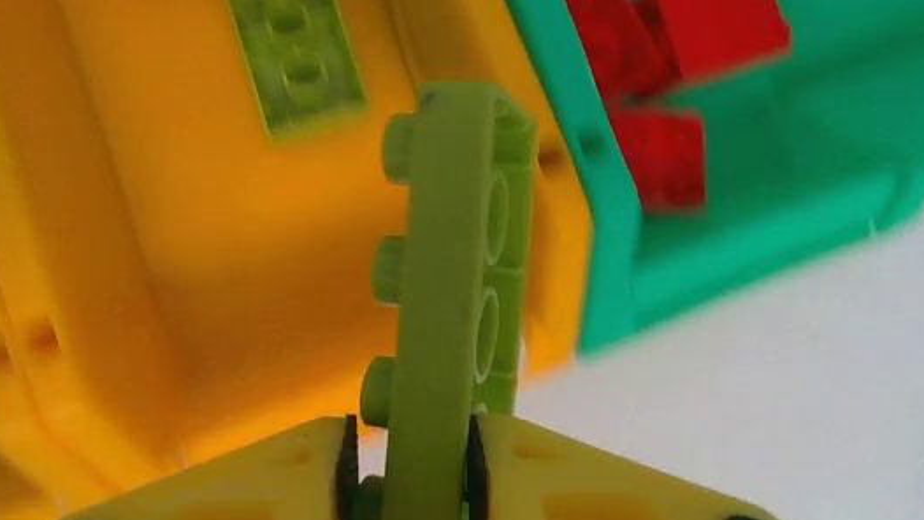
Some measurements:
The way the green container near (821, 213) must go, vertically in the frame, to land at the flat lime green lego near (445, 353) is down.
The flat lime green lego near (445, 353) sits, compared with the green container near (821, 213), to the left in the photo.
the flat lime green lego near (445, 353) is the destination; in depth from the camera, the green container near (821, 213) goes closer
